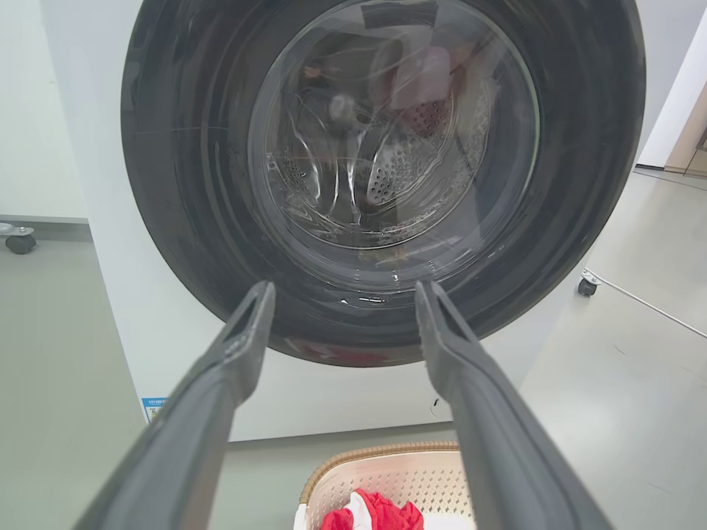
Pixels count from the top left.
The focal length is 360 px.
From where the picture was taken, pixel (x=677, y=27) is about 0.333m away.
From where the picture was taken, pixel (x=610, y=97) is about 0.344m away.
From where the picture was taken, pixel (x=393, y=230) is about 0.459m away.
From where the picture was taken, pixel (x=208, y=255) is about 0.360m away.
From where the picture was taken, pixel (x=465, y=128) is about 0.401m away.
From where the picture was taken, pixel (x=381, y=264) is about 0.458m away.
